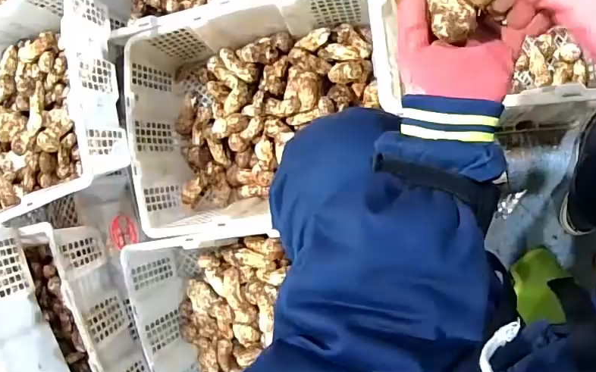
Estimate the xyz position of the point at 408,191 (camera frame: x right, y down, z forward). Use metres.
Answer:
(0.074, 0.003, 0.307)

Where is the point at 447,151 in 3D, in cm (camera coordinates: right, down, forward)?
(10.1, -2.4, 30.6)

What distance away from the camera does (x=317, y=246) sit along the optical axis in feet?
1.061

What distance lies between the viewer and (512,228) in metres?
0.802

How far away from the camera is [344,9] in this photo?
0.785 m

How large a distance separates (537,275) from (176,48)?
30.98 inches

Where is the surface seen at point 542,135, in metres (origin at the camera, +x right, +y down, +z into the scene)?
(0.458, -0.095, 0.790)

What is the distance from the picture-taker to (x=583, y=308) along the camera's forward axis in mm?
354

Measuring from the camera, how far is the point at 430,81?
0.318 meters

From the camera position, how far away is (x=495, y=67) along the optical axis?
321mm

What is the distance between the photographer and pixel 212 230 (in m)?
0.752

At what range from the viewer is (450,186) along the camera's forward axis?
31.2cm

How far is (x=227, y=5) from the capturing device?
746mm
